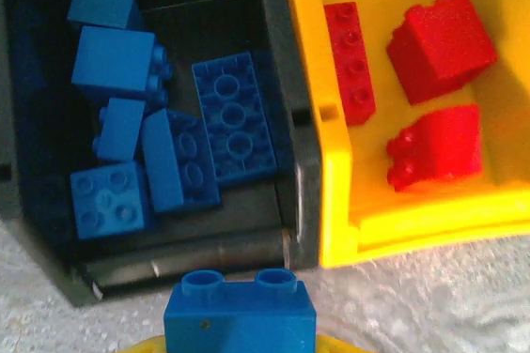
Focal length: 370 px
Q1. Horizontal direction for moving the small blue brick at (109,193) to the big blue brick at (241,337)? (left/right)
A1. right

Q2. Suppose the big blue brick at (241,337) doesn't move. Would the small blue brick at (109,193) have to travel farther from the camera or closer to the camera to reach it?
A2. closer

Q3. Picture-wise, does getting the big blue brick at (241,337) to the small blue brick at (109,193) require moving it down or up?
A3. up

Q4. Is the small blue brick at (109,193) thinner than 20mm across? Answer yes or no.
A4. no

